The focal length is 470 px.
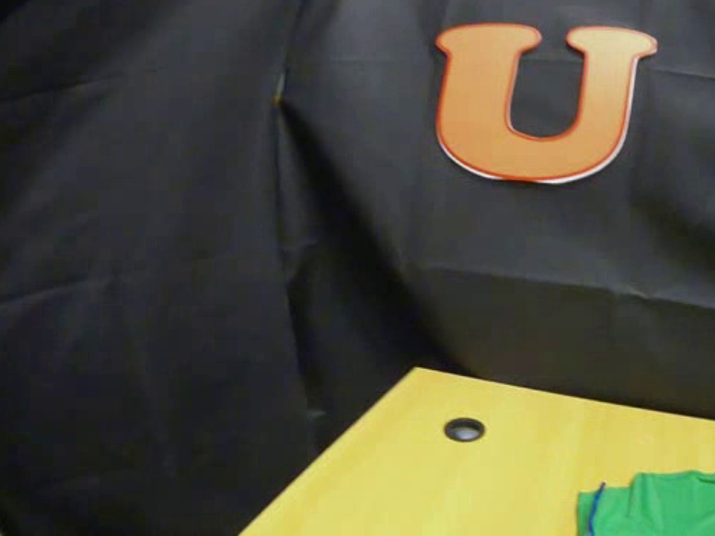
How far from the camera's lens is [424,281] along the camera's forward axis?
663 mm

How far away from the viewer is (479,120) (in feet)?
1.937

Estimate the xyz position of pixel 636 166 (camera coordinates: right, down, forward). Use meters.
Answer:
(0.323, -0.161, 0.486)

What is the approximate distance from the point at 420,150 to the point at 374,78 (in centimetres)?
14.8

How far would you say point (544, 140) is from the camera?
0.547 m

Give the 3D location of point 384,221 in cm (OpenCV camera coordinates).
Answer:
(3.5, -7.5, 66.1)

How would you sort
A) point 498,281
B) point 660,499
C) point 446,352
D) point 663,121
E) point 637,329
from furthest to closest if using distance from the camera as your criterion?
point 446,352 > point 498,281 > point 637,329 > point 663,121 > point 660,499

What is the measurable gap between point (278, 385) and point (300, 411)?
0.235 ft

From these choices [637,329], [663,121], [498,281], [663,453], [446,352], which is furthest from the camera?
[446,352]

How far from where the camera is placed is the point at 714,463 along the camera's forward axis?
366mm

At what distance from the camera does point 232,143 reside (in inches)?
25.23

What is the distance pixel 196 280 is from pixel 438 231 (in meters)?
0.351

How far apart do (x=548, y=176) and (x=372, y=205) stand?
0.244 meters

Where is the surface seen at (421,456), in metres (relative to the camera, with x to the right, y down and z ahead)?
(0.063, 0.238, 0.477)

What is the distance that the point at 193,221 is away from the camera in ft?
2.048

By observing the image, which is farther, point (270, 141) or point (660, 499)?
point (270, 141)

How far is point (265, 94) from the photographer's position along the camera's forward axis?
2.156 feet

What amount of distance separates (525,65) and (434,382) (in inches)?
21.02

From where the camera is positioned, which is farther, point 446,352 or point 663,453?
point 446,352

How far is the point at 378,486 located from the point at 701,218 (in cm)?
51.9

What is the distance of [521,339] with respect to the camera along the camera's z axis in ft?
1.986

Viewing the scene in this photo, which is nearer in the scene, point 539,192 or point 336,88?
point 539,192

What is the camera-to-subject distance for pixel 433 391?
0.635m
